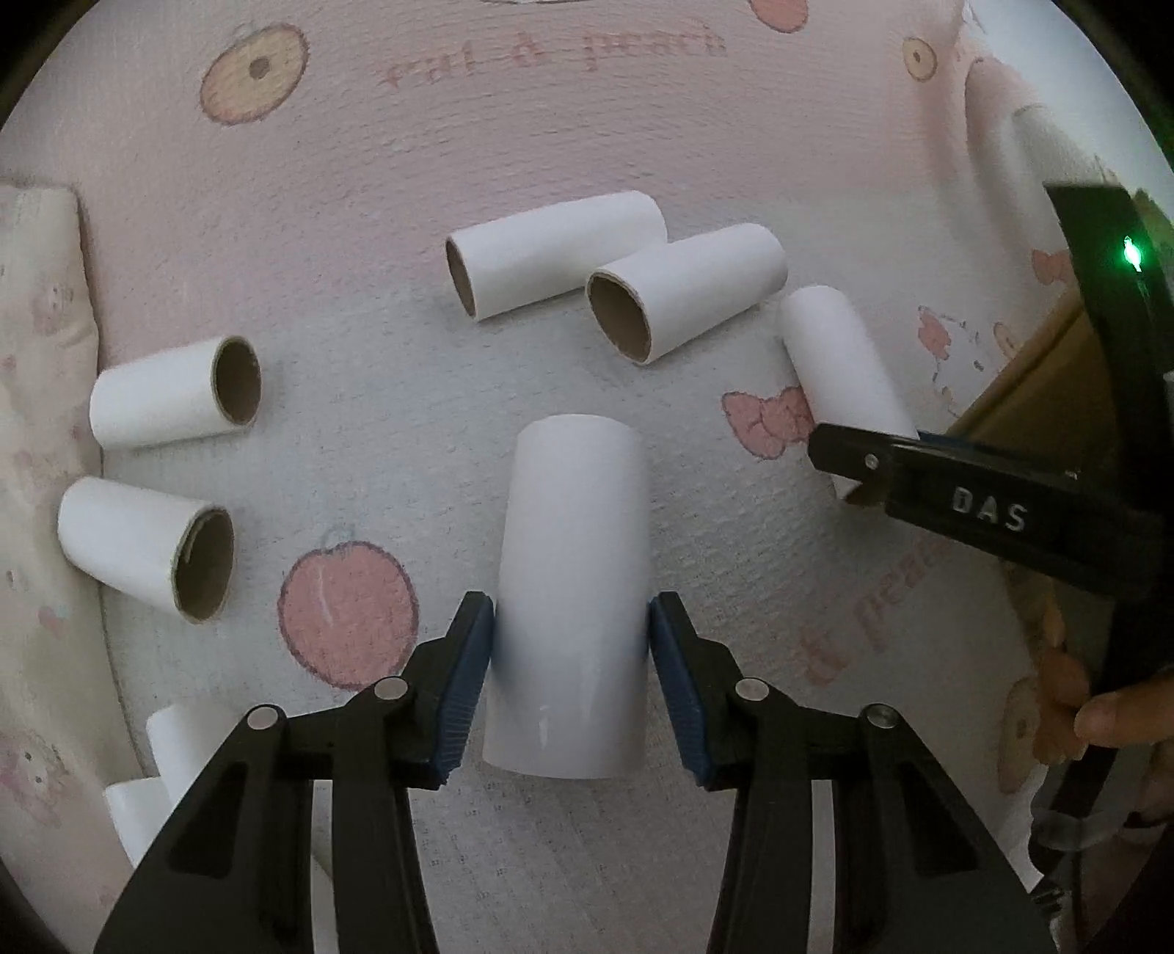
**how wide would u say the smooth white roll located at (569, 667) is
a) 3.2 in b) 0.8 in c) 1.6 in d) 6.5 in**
c

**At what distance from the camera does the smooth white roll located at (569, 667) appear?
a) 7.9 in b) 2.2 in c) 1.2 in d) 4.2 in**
d

